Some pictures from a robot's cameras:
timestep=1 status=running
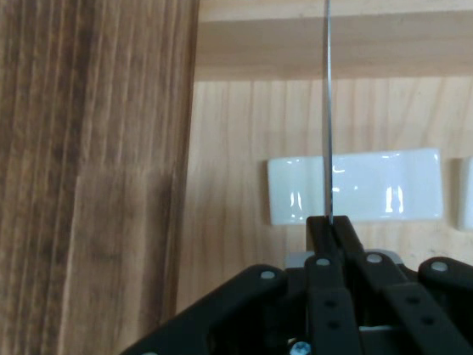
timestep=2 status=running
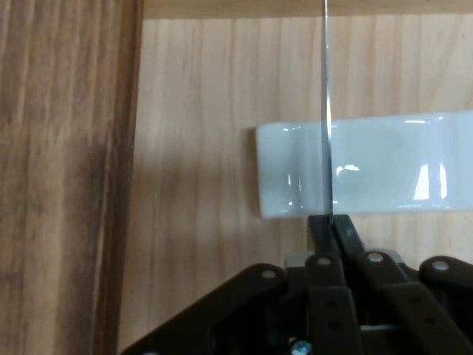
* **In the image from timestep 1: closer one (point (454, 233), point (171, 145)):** point (171, 145)
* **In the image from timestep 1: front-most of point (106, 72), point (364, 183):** point (106, 72)
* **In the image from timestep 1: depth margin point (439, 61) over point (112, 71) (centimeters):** 5
